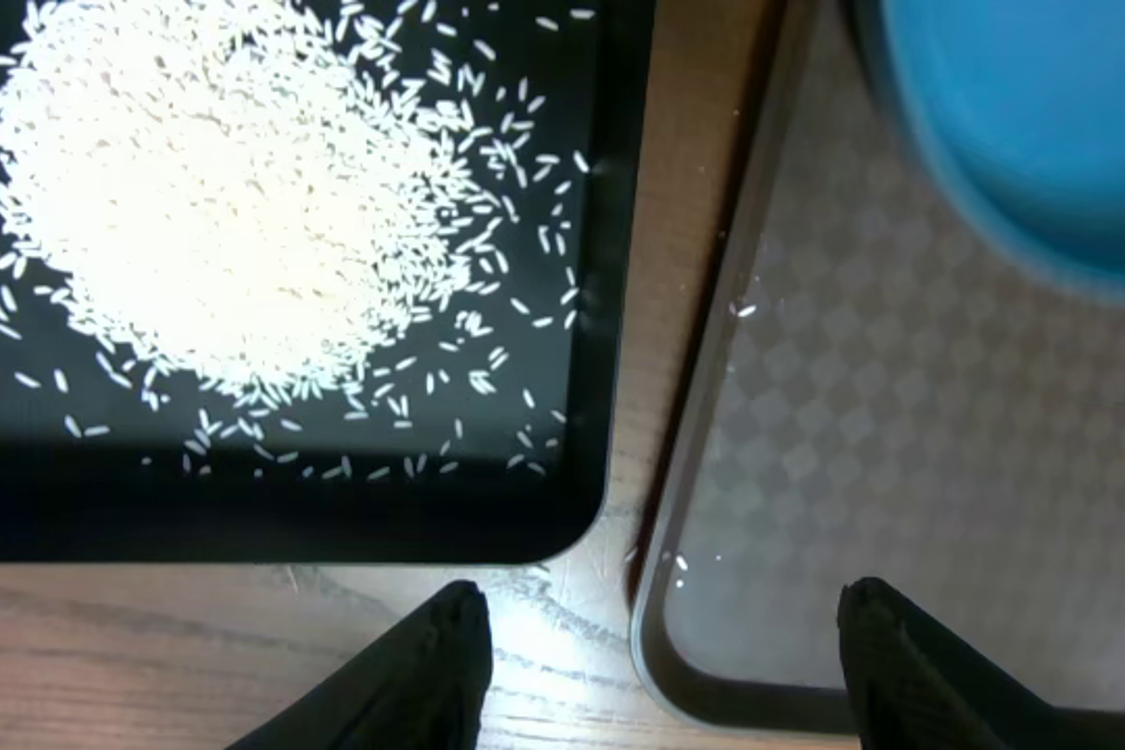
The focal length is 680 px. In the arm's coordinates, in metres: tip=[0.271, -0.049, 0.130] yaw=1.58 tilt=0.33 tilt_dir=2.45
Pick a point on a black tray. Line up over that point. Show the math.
Black tray: pixel (86, 503)
Going straight down, the gripper lands at: (568, 395)
Offset right in the picture ≈ -0.145 m
Offset up in the picture ≈ -0.027 m
Picture right, in the arm's axes = (cos(yaw), sin(yaw)) = (cos(1.58), sin(1.58)) = (-0.009, 1.000)
Picture up, in the arm's axes = (-sin(yaw), cos(yaw)) = (-1.000, -0.009)
Move = offset right × picture right + offset up × picture up = -0.145 × (-0.009, 1.000) + (-0.027) × (-1.000, -0.009) = (0.028, -0.145) m
New position = tip + move = (0.271, -0.049) + (0.028, -0.145) = (0.299, -0.194) m
Distance to move = √(0.028² + (-0.145)²) = 0.148 m
Lined up before the move (within 0.02 m)? 0.148 ≥ 0.02, so no
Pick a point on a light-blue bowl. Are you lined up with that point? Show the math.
Light-blue bowl: pixel (1115, 115)
Going straight down, the gripper lands at: (568, 395)
Offset right in the picture ≈ 0.196 m
Offset up in the picture ≈ 0.096 m
Picture right, in the arm's axes = (cos(yaw), sin(yaw)) = (cos(1.58), sin(1.58)) = (-0.009, 1.000)
Picture up, in the arm's axes = (-sin(yaw), cos(yaw)) = (-1.000, -0.009)
Move = offset right × picture right + offset up × picture up = 0.196 × (-0.009, 1.000) + 0.096 × (-1.000, -0.009) = (-0.098, 0.195) m
New position = tip + move = (0.271, -0.049) + (-0.098, 0.195) = (0.173, 0.146) m
Distance to move = √((-0.098)² + 0.195²) = 0.218 m
Lined up (within 0.02 m)? 0.218 ≥ 0.02, so no
